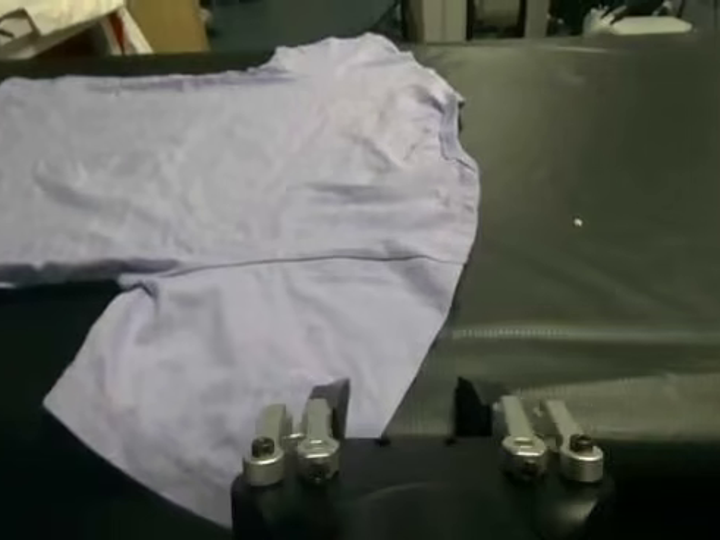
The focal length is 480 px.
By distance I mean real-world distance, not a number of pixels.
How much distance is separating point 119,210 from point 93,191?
0.141ft

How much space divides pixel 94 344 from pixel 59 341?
3.5 centimetres

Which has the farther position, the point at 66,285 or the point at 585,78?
the point at 585,78

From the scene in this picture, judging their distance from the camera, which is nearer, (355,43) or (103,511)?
(103,511)

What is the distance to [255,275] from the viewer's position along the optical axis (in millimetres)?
285

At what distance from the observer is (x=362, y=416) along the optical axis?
0.771 ft

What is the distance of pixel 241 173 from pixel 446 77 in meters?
0.243

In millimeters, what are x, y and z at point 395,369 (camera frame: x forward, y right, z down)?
(232, 17, 48)

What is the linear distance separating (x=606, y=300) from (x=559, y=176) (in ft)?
0.401

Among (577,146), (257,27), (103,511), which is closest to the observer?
(103,511)

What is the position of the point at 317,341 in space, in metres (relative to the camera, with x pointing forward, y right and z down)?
(0.248, -0.021, 0.036)

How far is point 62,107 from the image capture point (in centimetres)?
51.2

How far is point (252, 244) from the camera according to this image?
30.9 cm

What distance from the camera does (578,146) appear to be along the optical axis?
1.199ft

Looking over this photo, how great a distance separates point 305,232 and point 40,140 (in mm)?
314

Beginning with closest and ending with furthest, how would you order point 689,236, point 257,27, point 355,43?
1. point 689,236
2. point 355,43
3. point 257,27

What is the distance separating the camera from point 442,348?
23.7cm

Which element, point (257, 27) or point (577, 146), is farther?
point (257, 27)

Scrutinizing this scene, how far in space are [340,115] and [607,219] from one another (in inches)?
9.74

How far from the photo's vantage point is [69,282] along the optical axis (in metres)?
0.307

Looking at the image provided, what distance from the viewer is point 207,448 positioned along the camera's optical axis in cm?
21.4

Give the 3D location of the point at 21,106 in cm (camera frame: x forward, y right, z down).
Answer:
(52.6, -35.8, -17.3)

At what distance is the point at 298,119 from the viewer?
0.440 m
